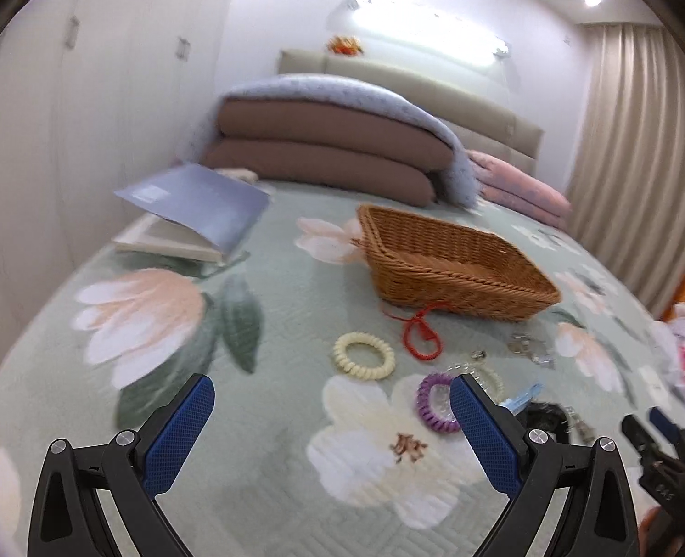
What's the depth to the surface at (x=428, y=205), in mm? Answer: 784 mm
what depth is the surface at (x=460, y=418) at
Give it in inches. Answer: 3.7 in
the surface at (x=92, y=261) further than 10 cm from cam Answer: yes
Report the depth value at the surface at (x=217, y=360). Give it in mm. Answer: 210 mm
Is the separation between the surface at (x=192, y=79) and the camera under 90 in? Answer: yes
